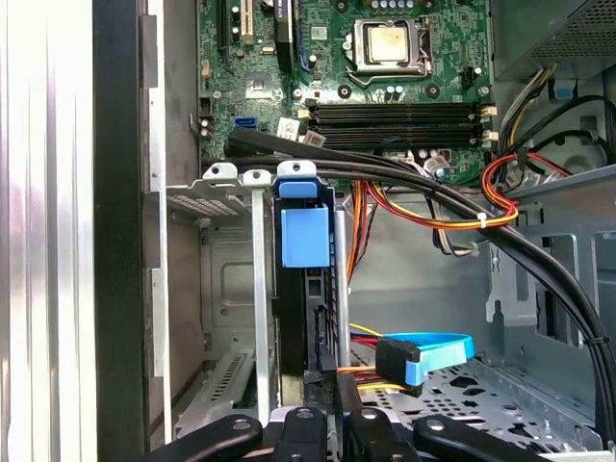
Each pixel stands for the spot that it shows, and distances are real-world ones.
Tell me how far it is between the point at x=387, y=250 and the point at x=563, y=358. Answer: approximately 0.145 metres
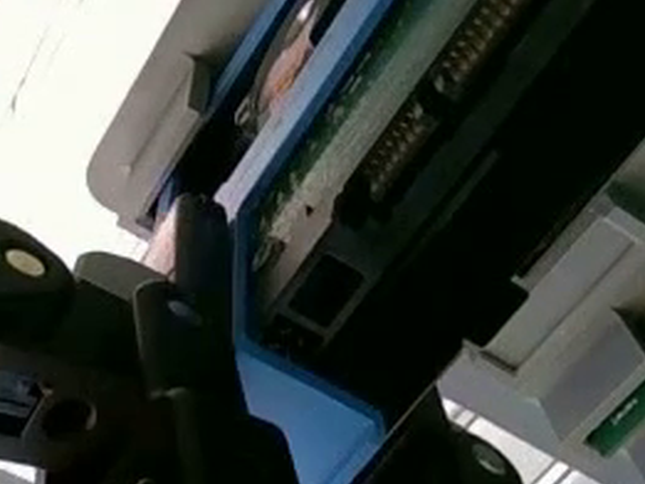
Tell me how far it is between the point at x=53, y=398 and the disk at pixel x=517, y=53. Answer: approximately 0.062 metres
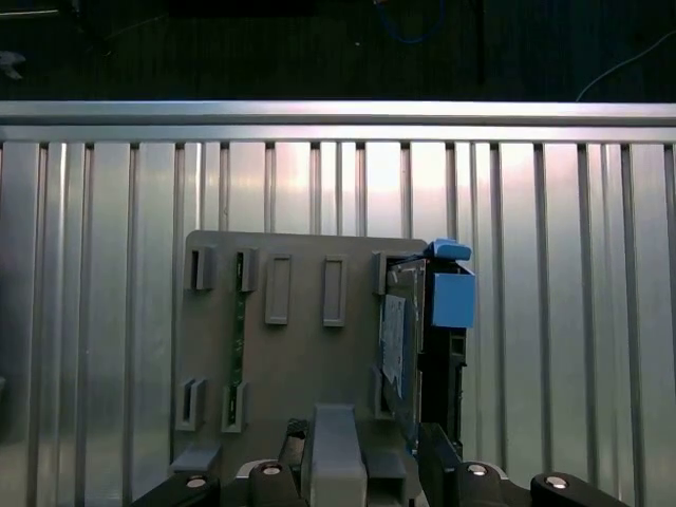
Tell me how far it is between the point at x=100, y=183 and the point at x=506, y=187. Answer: approximately 0.355 metres
